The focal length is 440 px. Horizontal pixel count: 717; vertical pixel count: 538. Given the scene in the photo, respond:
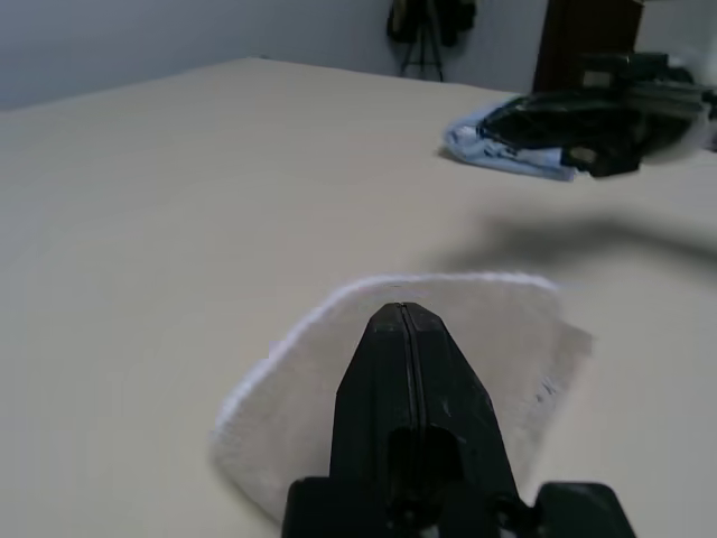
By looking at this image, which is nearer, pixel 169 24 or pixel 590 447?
pixel 590 447

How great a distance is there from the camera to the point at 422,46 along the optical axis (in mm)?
2350

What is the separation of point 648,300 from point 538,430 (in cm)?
14.9

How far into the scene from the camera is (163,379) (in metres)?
0.259

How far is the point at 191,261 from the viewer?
35.8 cm

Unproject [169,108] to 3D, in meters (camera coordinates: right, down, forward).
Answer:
(-0.318, -0.290, 0.748)

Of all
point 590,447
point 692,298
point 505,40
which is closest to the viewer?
point 590,447

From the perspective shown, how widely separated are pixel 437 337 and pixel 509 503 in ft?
0.129

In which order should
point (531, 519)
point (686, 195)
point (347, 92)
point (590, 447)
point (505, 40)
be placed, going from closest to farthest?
point (531, 519)
point (590, 447)
point (686, 195)
point (347, 92)
point (505, 40)

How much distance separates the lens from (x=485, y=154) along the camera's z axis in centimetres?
47.9

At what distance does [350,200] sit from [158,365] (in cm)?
24.2

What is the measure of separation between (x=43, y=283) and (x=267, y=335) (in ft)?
0.648

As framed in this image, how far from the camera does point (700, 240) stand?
1.182 ft

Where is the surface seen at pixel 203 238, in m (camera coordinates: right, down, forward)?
(-0.134, -0.035, 0.388)

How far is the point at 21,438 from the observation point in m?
0.229

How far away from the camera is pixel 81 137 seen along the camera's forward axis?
2.093 ft

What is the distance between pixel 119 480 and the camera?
0.208 meters

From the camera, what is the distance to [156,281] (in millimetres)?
337

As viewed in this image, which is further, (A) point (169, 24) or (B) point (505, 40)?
(B) point (505, 40)

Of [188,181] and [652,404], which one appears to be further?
[188,181]

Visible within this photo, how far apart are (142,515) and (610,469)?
213 mm

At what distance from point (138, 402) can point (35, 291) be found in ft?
0.529

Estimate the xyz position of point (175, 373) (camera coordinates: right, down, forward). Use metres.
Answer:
(-0.107, 0.057, 0.261)
